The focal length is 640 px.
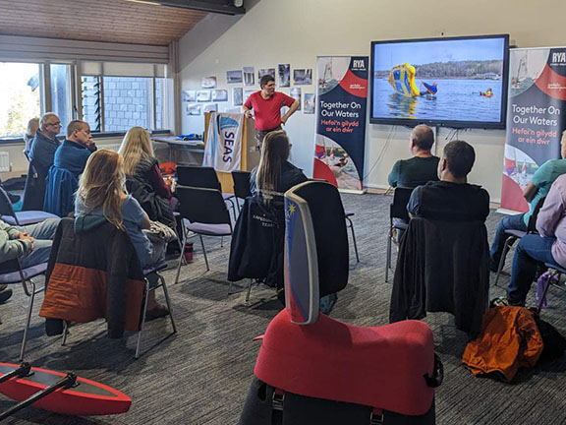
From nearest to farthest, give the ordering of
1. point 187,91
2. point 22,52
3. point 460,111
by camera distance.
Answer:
point 460,111, point 22,52, point 187,91

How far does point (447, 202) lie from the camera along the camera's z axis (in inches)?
137

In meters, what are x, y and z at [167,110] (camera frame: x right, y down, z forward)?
(-2.19, -1.93, 12.14)

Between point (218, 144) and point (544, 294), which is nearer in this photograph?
point (544, 294)

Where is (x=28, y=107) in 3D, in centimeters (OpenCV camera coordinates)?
(-407, -167, 1018)

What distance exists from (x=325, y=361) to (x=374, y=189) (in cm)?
753

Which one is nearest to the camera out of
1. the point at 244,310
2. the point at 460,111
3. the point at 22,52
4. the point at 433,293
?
the point at 433,293

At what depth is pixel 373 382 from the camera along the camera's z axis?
6.51 feet

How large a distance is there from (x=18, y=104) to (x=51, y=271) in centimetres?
748

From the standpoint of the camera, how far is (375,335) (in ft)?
6.64

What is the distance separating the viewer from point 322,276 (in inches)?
93.6

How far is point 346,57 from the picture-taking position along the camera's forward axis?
29.7 feet

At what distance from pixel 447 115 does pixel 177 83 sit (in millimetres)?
5581

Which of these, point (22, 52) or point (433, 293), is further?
point (22, 52)

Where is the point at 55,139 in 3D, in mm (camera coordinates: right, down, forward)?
(-2094, -674, 5874)

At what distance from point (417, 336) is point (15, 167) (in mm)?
9078

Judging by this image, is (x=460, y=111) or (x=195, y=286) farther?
(x=460, y=111)

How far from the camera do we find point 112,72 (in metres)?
11.2

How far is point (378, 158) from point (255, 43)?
9.85ft

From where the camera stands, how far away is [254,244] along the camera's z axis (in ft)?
13.9

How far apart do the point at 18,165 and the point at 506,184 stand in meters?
7.10

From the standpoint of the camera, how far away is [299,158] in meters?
10.3

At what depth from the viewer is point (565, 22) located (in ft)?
24.6
